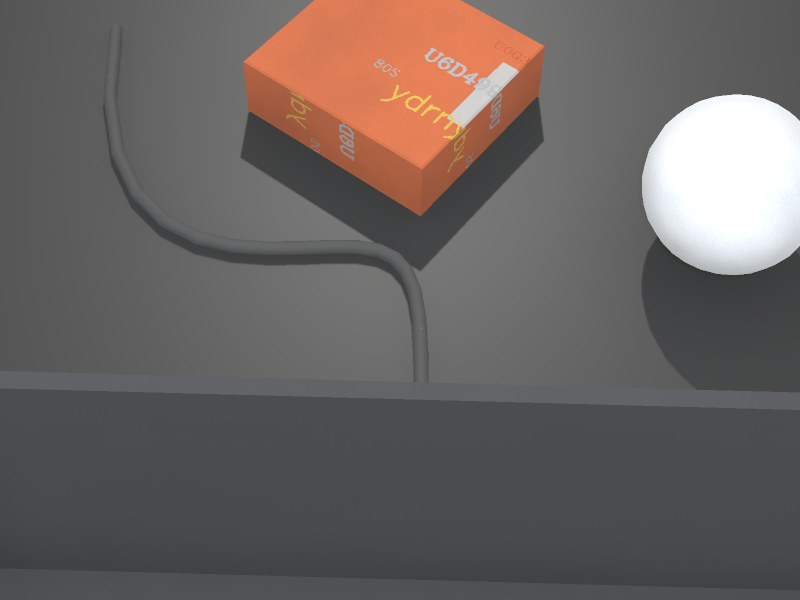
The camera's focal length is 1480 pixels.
What's the range from the camera to the ball seen at <726, 184> (metres)? Leave out the unit.
0.518
i need the depth for the box seen at <395, 88>
In metres, please. Leave out the unit.
0.580
what depth is the spot at pixel <279, 105> at
In metres, please. Leave out the unit.
0.593
How far back from the spot at pixel <581, 479> is the spot at pixel <614, 378> along the optical axis (metres)? Leave out the unit.
0.110
Order the spot at pixel <606, 410> and the spot at pixel <710, 306> by distance to the camera: which is closest?
spot at pixel <606, 410>
At what distance from the camera does the spot at pixel <419, 357> appear (metres)? Leave out the unit.
0.539
What's the camera's distance to the spot at pixel <437, 566> (metres)? Leave out the unit.
0.483
What is the direct line distance between the box seen at <395, 88> and the spot at pixel <581, 479> (metres)? Leave out the unit.
0.208
